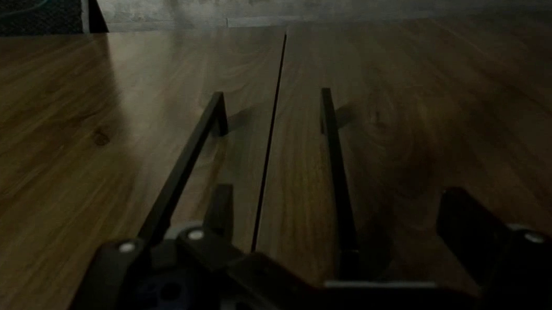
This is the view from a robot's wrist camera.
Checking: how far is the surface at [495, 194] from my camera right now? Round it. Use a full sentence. The camera is separated from the surface at [495, 194] by 11 in.
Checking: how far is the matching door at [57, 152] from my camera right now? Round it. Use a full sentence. The camera is separated from the matching door at [57, 152] by 14 in.
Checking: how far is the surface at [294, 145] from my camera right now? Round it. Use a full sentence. The camera is separated from the surface at [294, 145] by 14 in.
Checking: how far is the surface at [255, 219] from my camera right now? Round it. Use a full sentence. The camera is separated from the surface at [255, 219] by 10 in.
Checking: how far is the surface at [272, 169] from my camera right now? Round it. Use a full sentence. The camera is separated from the surface at [272, 169] by 12 in.
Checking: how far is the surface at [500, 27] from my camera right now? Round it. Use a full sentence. The camera is separated from the surface at [500, 27] by 26 in.
